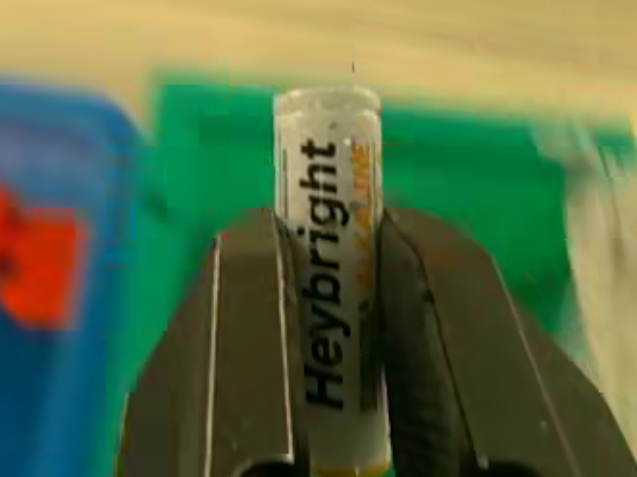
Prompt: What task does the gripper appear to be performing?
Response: The gripper appears to be picking up or holding a battery.

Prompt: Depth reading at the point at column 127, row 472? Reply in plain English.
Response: From the lens, the point at column 127, row 472 is about 2.3 inches away.

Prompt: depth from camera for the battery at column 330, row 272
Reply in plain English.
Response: From the lens, the battery at column 330, row 272 is about 3.5 inches away.

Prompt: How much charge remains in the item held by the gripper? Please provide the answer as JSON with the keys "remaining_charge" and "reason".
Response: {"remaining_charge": null, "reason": "The remaining charge cannot be determined from a photo."}

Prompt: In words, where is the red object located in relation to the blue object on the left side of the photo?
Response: The red object is in the blue container-like object.

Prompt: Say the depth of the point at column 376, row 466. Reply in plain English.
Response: In camera coordinates, the point at column 376, row 466 has a depth of 3.5 inches.

